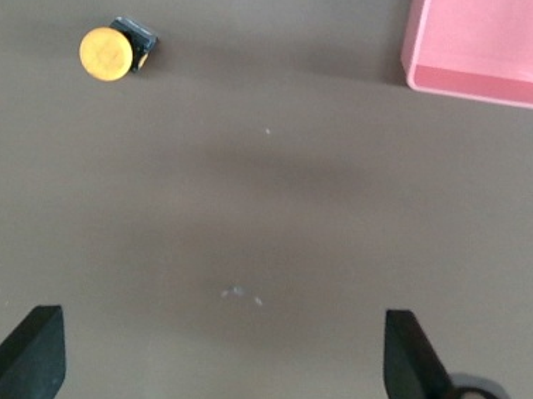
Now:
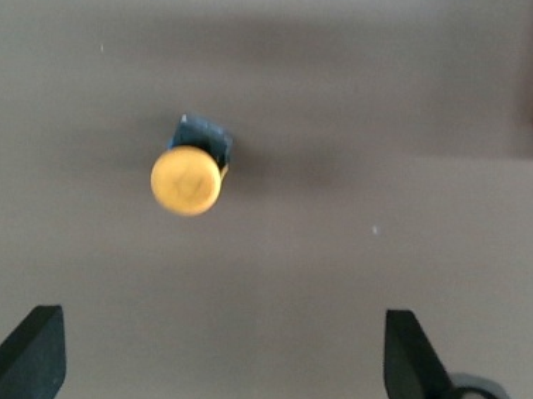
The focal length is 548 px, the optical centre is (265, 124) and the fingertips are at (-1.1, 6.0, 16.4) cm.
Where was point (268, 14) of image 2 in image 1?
out of view
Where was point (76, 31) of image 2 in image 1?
out of view
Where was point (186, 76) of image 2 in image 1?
out of view
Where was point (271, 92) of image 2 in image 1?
[191, 6]
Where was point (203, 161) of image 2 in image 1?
[120, 40]
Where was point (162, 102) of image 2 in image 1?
[105, 4]
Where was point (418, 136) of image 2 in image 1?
[306, 55]
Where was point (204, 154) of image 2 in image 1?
[123, 37]
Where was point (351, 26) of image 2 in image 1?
out of view
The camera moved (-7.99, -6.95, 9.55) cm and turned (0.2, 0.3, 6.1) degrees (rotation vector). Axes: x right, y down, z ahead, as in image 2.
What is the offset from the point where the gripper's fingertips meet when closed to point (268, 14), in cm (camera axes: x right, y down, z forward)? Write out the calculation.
Same point in image 1: out of view, so can't triangulate
Depth ≈ 35.5 cm
Right of the camera = (x − centre x) × depth / focal length = (268 − 265) × 35.5 / 548 = 0.2 cm
Down from the camera = (y − centre y) × depth / focal length = (14 − 124) × 35.5 / 548 = -7.1 cm
Offset = (right, down, depth) − fingertips = (0.2, -7.1, 35.5) − (-1.1, 6.0, 16.4) = (1.3, -13.1, 19.1) cm
Is that point where the fingertips would close? no
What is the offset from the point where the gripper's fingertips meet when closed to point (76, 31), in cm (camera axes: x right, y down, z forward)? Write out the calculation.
Same point in image 1: out of view, so can't triangulate
Depth ≈ 35.7 cm
Right of the camera = (x − centre x) × depth / focal length = (76 − 265) × 35.7 / 548 = -12.3 cm
Down from the camera = (y − centre y) × depth / focal length = (31 − 124) × 35.7 / 548 = -6.1 cm
Offset = (right, down, depth) − fingertips = (-12.3, -6.1, 35.7) − (-1.1, 6.0, 16.4) = (-11.2, -12.1, 19.3) cm
Is that point where the fingertips would close? no
